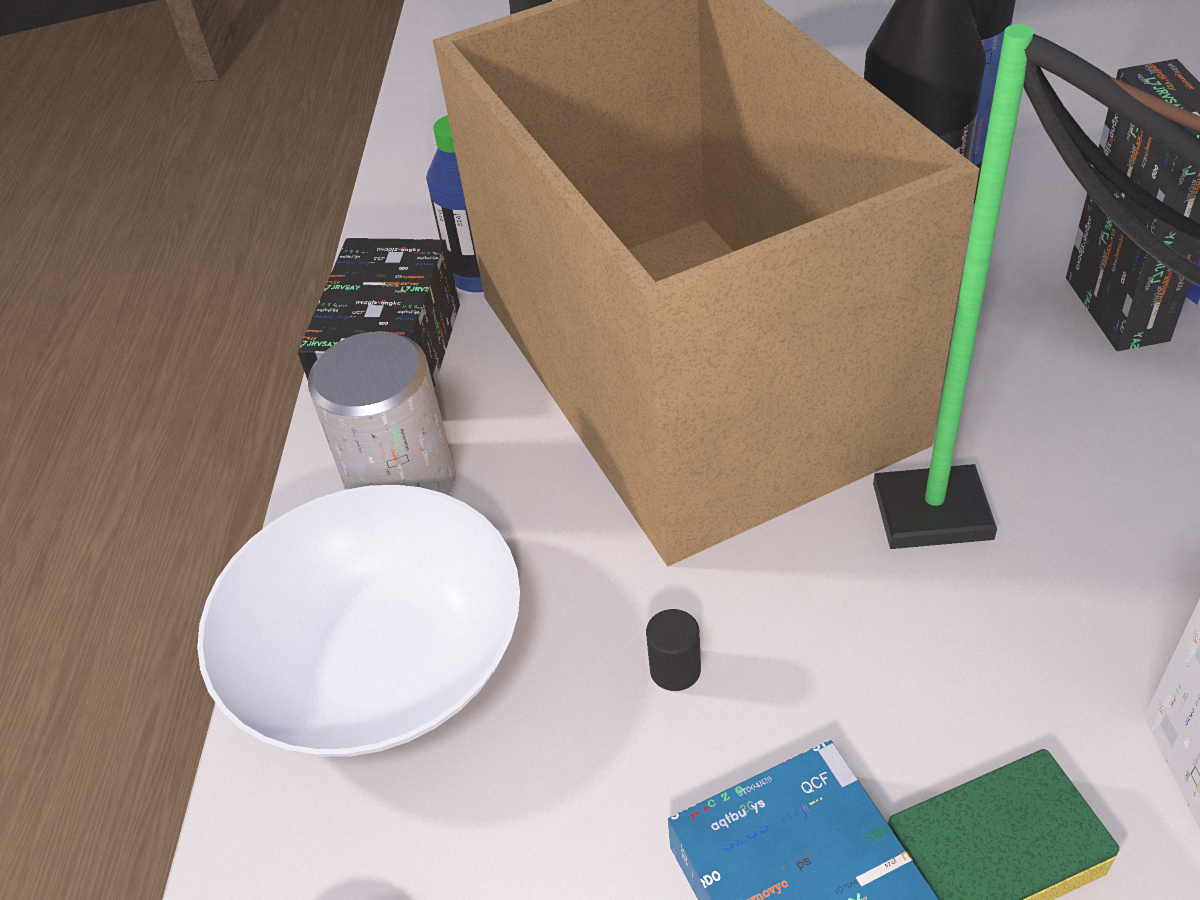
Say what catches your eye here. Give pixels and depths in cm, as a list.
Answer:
- sponge (1008, 835): 60.5 cm
- cylinder (674, 649): 67.9 cm

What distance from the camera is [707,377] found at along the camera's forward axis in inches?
26.24

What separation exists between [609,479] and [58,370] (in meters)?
1.506

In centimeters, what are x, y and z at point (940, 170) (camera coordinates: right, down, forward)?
(18.6, -15.3, 67.2)

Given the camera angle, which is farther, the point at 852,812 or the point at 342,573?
the point at 342,573

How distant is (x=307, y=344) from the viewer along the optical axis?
2.757 feet

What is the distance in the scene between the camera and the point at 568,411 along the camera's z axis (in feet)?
2.788

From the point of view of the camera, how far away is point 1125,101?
1.828 feet

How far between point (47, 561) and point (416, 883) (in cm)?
129.9

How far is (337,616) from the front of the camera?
0.760 m

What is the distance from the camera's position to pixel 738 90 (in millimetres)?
853

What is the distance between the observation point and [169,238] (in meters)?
2.239

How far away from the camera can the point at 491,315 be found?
94.4 centimetres

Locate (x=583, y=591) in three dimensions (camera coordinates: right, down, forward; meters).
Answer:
(-0.010, 0.088, 0.762)

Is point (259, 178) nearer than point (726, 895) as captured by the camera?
No

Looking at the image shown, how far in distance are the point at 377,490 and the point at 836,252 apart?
0.317 metres

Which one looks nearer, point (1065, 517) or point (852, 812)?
point (852, 812)

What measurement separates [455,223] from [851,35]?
488 millimetres
